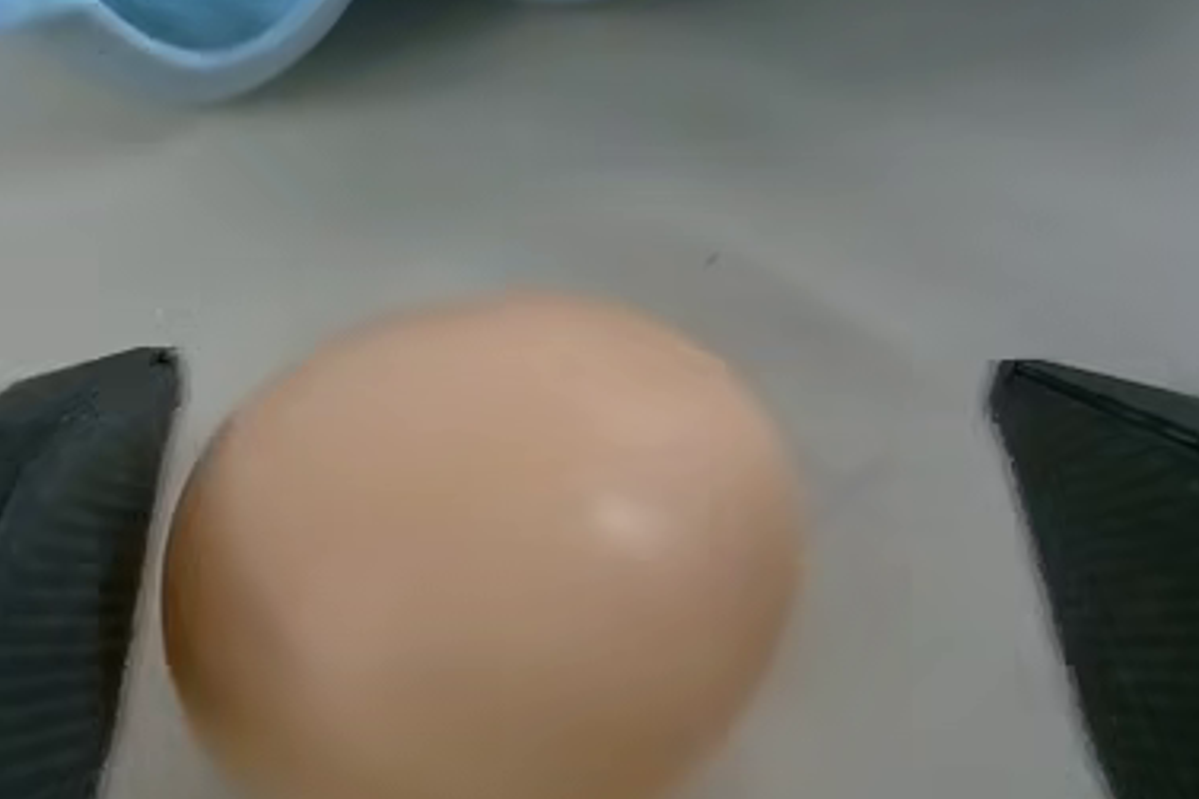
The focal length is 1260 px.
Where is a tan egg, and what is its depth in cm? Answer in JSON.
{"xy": [488, 555], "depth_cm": 7.8}
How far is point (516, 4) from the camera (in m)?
0.161
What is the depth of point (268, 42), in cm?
11.9
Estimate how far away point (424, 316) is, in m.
0.094
